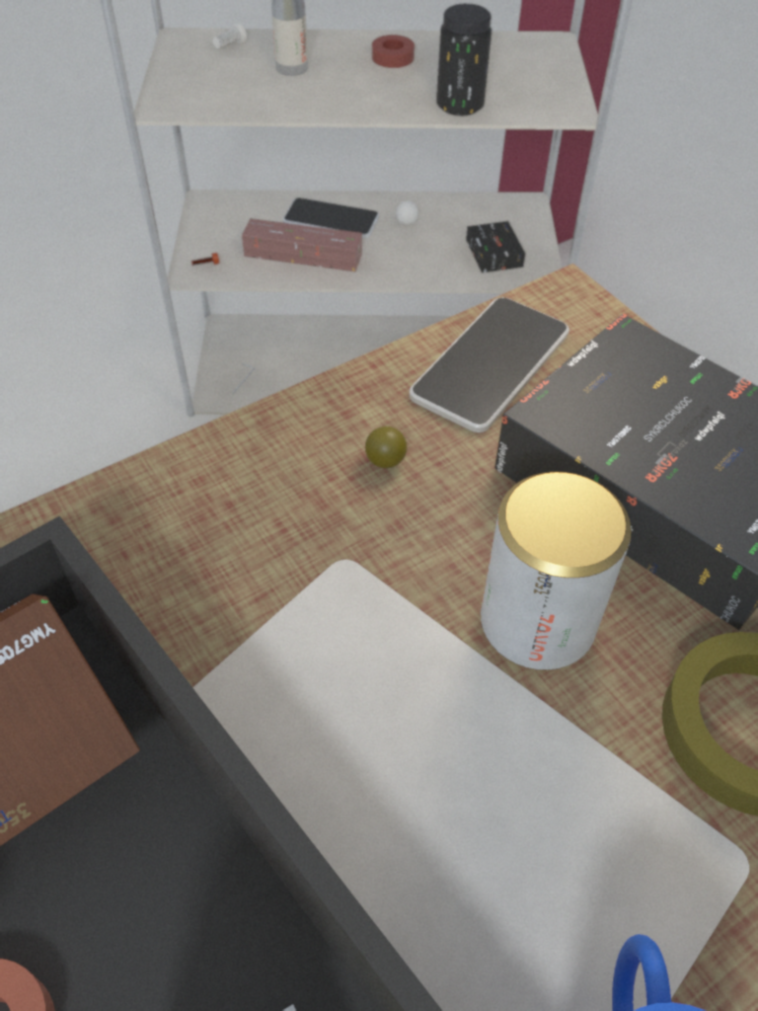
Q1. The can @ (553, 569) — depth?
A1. The z-distance from the camera to the can @ (553, 569) is 507 mm.

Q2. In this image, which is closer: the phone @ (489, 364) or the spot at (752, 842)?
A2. Between the phone @ (489, 364) and the spot at (752, 842), the one that comes first in depth is the spot at (752, 842).

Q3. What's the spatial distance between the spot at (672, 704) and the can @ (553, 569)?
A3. Going straight from the spot at (672, 704) to the can @ (553, 569) covers 121 mm.

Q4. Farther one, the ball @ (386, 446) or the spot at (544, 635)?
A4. As for the ball @ (386, 446) and the spot at (544, 635), the farther away is the ball @ (386, 446).

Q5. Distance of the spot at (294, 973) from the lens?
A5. The depth of the spot at (294, 973) is 477 mm.

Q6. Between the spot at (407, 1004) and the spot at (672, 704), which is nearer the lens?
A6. Comparing the spot at (672, 704) and the spot at (407, 1004), the smaller distance from the camera belongs to the spot at (407, 1004).

